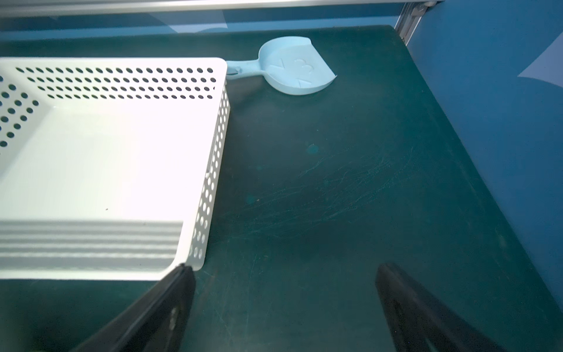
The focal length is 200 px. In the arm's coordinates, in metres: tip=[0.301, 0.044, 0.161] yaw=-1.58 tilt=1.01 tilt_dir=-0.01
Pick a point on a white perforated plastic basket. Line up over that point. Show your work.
White perforated plastic basket: at (114, 130)
Spot straight below the gripper: (282, 291)
Offset right in the image ≈ -0.276 m
Offset up in the image ≈ 0.209 m
Image right, in the arm's axes = (cos(yaw), sin(yaw)) = (cos(-1.58), sin(-1.58)) = (-0.009, -1.000)
Image up, in the arm's axes = (-sin(yaw), cos(yaw)) = (1.000, -0.009)
Move = offset right * image right + offset up * image up = -0.276 * (-0.009, -1.000) + 0.209 * (1.000, -0.009) = (0.211, 0.274) m
Goal = tip + move = (0.301, 0.044) + (0.211, 0.274) = (0.512, 0.318) m
Distance to move = sqrt(0.211^2 + 0.274^2) = 0.346 m
Lined up before the move (within 0.02 m)? 0.346 >= 0.02, so no
